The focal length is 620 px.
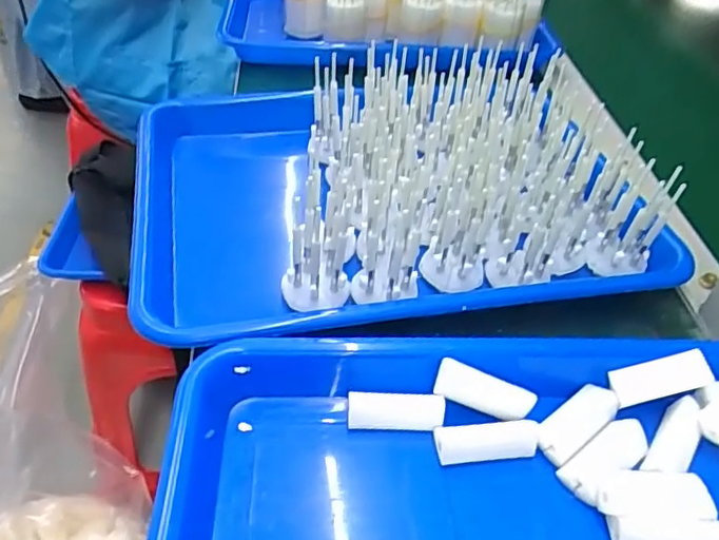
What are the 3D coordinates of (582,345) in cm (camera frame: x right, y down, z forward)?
(11.3, 3.8, 31.5)

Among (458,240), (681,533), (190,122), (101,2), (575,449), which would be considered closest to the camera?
(681,533)

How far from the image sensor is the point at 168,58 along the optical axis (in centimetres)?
91.7

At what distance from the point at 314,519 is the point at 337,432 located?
0.141ft

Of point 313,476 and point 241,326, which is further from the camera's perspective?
point 241,326

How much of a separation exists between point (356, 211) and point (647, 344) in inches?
7.60

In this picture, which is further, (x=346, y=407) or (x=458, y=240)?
(x=458, y=240)

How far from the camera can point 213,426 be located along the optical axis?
29.6 cm

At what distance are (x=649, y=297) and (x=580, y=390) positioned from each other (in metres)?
0.114

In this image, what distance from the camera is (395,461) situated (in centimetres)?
28.8

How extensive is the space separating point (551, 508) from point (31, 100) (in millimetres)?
1960

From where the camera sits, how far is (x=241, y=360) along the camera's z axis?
0.298 meters

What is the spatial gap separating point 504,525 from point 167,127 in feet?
1.196

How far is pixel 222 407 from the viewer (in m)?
0.297

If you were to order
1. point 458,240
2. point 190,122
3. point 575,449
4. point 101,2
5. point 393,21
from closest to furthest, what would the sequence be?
point 575,449 < point 458,240 < point 190,122 < point 393,21 < point 101,2

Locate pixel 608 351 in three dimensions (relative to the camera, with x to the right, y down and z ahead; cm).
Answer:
(12.6, 4.1, 31.4)

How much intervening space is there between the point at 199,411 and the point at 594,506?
183 millimetres

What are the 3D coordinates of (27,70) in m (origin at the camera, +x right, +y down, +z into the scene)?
(-0.972, -0.585, 1.815)

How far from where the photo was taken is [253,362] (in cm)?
29.9

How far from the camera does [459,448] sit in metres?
0.286

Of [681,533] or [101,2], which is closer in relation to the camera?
[681,533]

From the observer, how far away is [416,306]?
336mm

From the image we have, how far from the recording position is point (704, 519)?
0.260 m
